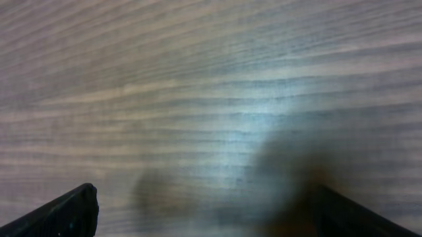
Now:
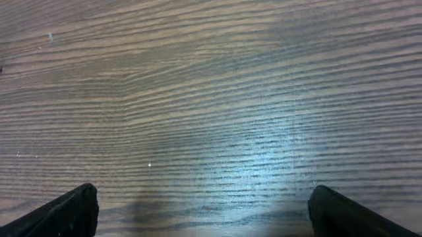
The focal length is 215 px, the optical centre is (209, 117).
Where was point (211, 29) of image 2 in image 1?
[187, 156]
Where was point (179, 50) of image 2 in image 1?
[150, 182]
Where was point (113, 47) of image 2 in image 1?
[71, 161]
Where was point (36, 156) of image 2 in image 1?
out of view
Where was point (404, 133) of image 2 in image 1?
out of view
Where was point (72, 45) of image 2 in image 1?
[23, 149]
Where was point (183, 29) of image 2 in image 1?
[152, 149]
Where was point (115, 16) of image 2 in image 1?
[67, 112]
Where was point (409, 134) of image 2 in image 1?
out of view
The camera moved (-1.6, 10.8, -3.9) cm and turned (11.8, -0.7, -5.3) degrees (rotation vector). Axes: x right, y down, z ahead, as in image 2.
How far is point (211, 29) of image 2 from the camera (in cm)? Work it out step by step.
In image 1: (187, 156)
Lens distortion: small
With the camera's turn undone = (187, 156) rotated by (-11.8, 0.7, 5.3) degrees = (183, 202)
Disparity in y = 202 - 29 = 173 px
Pixels from centre = 202 - 117 = 85 px
Depth = (focal length * move down - pixels from centre * move ahead) / disparity = (215 * 10.8 - 85 * (-3.9)) / 173 = (2322 - (-331.5)) / 173 = 2653.5 / 173 = 15.3 cm
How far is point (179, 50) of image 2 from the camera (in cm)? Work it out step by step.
In image 1: (150, 182)
Lens distortion: small
With the camera's turn undone = (150, 182) rotated by (-11.8, 0.7, 5.3) degrees = (139, 228)
Disparity in y = 228 - 50 = 178 px
Pixels from centre = 228 - 117 = 111 px
Depth = (focal length * move down - pixels from centre * move ahead) / disparity = (215 * 10.8 - 111 * (-3.9)) / 178 = (2322 - (-432.9)) / 178 = 2754.9 / 178 = 15.5 cm
